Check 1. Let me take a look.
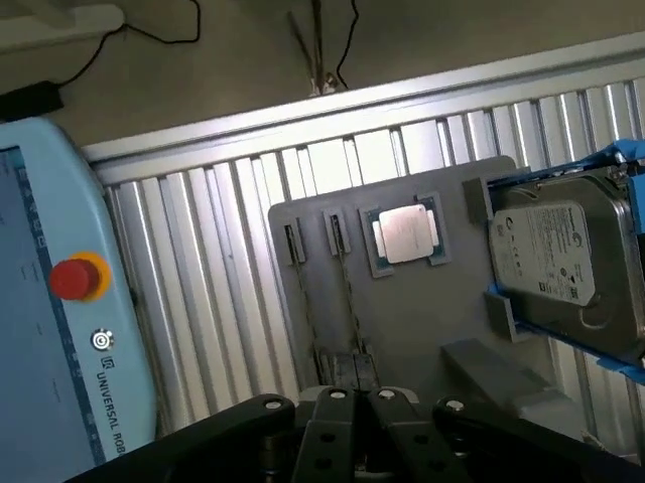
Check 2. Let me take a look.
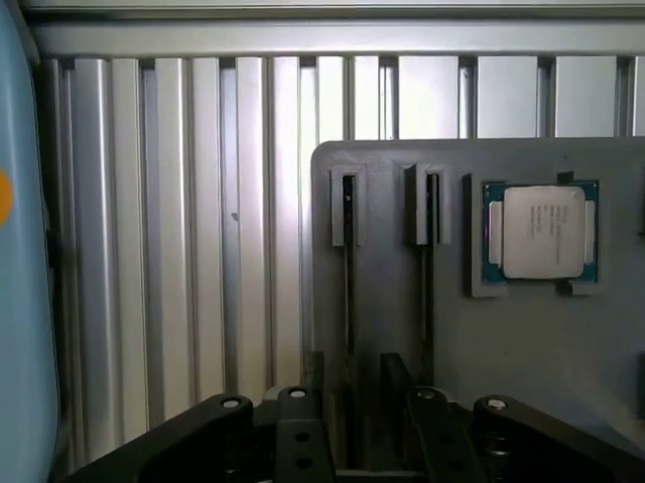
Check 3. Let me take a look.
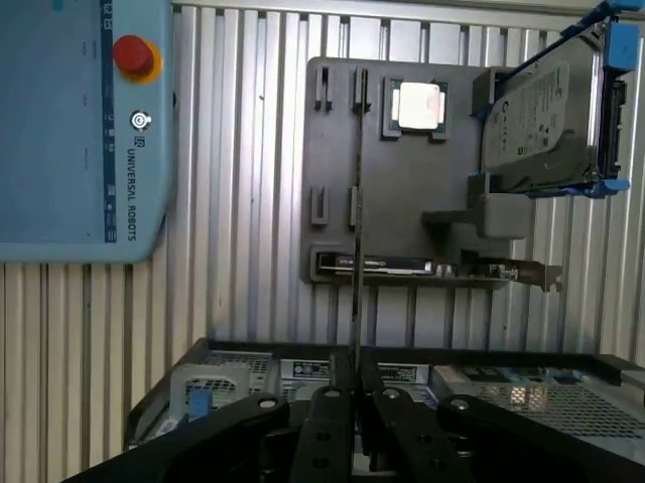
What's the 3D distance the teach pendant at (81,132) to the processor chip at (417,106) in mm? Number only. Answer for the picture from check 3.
300

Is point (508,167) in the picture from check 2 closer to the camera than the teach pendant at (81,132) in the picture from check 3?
Yes.

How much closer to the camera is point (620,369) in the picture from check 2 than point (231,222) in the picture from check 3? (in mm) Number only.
191

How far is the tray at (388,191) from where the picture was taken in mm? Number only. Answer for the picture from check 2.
191

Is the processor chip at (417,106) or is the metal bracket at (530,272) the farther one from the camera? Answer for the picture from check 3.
processor chip

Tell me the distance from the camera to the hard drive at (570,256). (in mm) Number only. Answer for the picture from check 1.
223

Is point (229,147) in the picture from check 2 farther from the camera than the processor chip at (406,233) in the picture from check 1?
No.

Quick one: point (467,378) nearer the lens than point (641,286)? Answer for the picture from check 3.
Yes.

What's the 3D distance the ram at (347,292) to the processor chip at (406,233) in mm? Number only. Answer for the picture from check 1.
67

